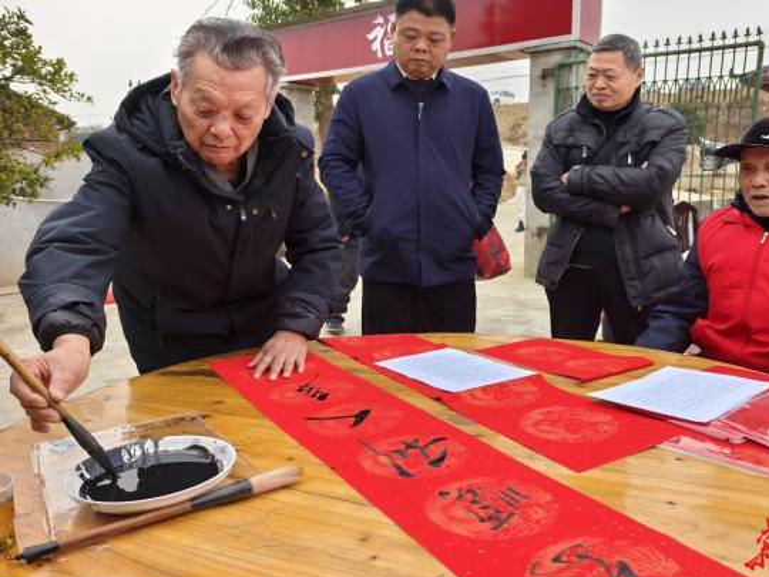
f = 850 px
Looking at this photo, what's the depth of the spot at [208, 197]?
154.5 centimeters
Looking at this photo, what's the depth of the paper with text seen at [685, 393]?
139.3 centimeters
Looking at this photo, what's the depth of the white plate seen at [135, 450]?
112.4 centimeters
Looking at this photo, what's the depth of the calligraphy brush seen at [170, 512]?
99.6 centimeters
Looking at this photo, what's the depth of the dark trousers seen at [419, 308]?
231.5 centimeters
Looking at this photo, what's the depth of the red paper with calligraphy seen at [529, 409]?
133.4 centimeters
